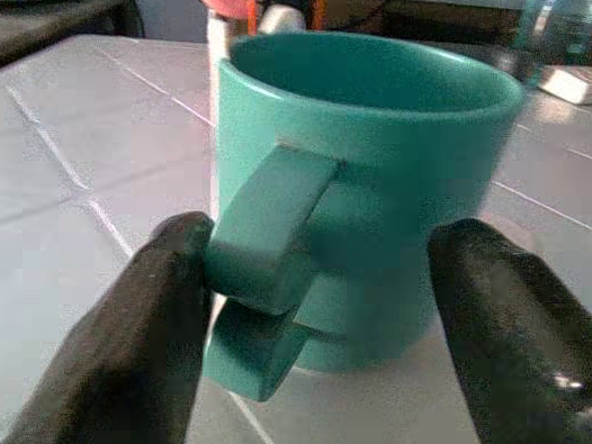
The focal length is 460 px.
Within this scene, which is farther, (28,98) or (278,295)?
(28,98)

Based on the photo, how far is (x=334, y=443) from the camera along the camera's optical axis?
0.433 feet

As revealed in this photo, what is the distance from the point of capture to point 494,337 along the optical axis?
69 mm

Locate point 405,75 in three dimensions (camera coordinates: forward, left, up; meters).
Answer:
(0.159, -0.038, 0.051)

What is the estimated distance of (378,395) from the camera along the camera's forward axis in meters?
0.146

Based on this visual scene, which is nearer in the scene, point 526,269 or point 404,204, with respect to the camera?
point 526,269

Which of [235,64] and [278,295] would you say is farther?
[235,64]

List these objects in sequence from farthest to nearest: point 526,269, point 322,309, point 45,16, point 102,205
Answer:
point 45,16, point 102,205, point 322,309, point 526,269

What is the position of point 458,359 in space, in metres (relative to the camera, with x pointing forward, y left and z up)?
(0.083, -0.029, -0.024)

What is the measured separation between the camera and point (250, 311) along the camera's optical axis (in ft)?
0.298

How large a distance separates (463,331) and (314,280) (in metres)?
0.043

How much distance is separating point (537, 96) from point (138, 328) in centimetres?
50.4

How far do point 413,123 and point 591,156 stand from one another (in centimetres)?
31.8

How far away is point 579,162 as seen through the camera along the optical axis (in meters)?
0.329

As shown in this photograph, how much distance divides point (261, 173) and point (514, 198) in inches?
8.92

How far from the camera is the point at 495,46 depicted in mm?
457

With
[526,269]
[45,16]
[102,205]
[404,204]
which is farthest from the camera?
[45,16]

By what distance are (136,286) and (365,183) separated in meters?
0.052

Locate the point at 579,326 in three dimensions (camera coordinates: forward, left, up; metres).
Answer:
(0.063, -0.038, -0.014)

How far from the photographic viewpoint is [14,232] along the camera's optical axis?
19.7cm

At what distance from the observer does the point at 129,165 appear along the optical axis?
26.0 cm

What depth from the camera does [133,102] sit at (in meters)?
0.348
